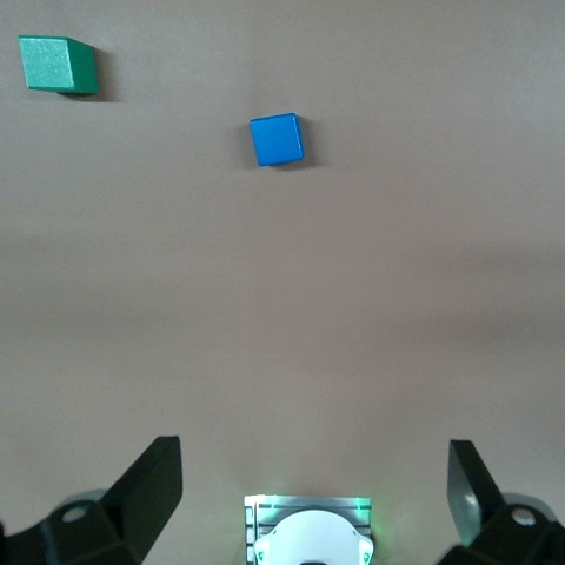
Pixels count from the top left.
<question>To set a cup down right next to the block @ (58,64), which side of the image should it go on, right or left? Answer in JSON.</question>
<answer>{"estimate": "left"}</answer>
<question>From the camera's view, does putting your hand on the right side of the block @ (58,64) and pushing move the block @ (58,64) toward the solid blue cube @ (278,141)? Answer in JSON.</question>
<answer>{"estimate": "no"}</answer>
